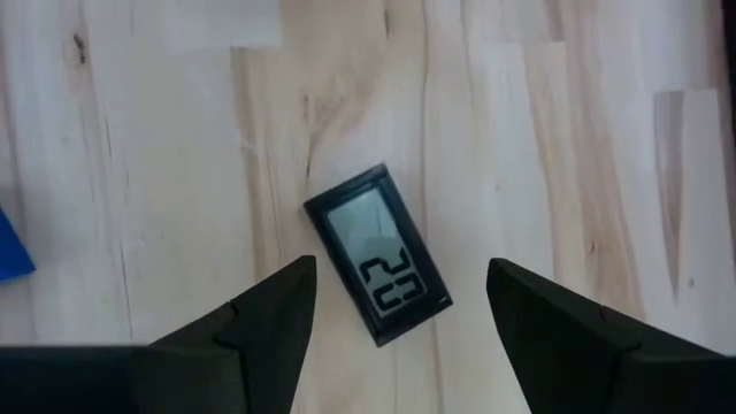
From the tips of the fingers, how far is it to the grey number display, in centimetres? Digits only.
3.7
